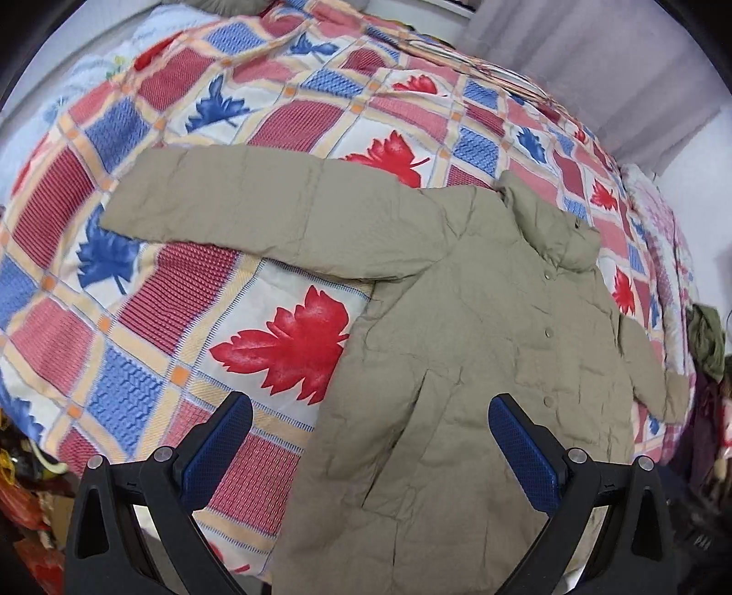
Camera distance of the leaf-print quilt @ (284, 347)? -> The leaf-print quilt @ (284, 347) is at a depth of 10.4 inches.
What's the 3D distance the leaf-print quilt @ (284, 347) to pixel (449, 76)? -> The straight-line distance between the leaf-print quilt @ (284, 347) and pixel (449, 76) is 27.4 inches.
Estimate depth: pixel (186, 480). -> The z-distance from the camera to pixel (186, 480) is 2.3 inches.
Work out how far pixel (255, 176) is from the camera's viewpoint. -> The distance between the lens and pixel (255, 176) is 11.2 inches.
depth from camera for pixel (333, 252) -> Along the camera's viewing axis, pixel (333, 252) is 10.9 inches out.
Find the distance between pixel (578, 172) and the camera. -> The distance between the lens and pixel (578, 172) is 21.1 inches.
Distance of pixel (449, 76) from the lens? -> Looking through the camera, pixel (449, 76) is about 18.9 inches away.
